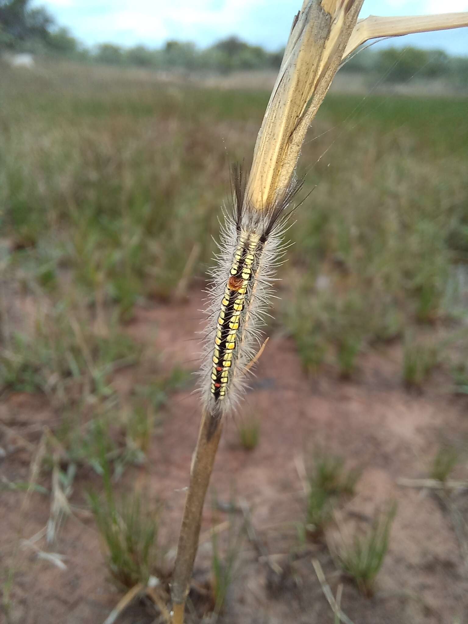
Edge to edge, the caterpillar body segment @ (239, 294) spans one centimetre.
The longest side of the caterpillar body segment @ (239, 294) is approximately four centimetres.
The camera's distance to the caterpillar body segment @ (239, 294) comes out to eight centimetres.
